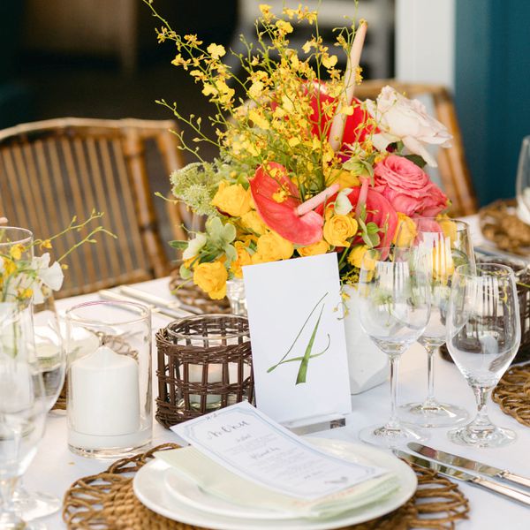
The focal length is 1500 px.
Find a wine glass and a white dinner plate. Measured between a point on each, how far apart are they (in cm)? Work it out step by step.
Wine glass: at (50, 389), depth: about 134.9 cm
White dinner plate: at (217, 520), depth: about 129.7 cm
Gap across the image: about 18.7 cm
Depth gap = 134.9 - 129.7 = 5.2 cm
Distance = sqrt(gap across the image^2 + depth gap^2) = sqrt(18.7^2 + 5.2^2) = 19.4 cm
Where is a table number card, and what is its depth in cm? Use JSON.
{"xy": [298, 338], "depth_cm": 158.2}
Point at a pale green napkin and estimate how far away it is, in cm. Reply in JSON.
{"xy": [266, 495], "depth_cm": 131.7}
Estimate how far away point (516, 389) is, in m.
1.661
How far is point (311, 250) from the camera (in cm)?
160.3
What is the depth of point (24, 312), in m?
1.310
